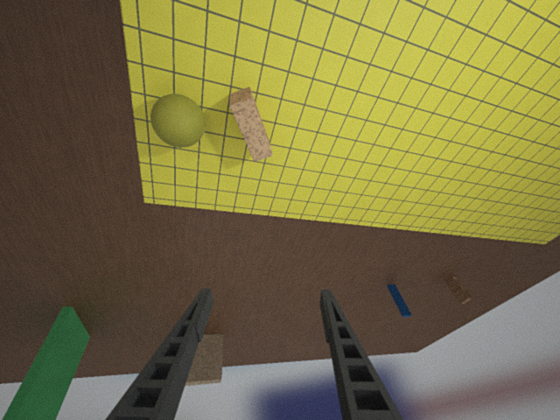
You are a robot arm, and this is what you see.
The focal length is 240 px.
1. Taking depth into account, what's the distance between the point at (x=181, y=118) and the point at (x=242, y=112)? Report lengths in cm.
about 7.4 centimetres
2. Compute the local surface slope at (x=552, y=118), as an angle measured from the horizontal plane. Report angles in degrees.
about 0 deg
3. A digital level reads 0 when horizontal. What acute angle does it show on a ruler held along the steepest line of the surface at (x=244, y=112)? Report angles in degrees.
about 0 deg
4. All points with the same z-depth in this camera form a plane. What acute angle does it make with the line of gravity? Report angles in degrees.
about 47 deg
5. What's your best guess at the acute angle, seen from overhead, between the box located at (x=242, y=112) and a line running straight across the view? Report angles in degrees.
about 73 deg
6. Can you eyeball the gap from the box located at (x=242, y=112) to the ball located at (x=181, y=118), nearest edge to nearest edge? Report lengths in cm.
about 3.9 centimetres
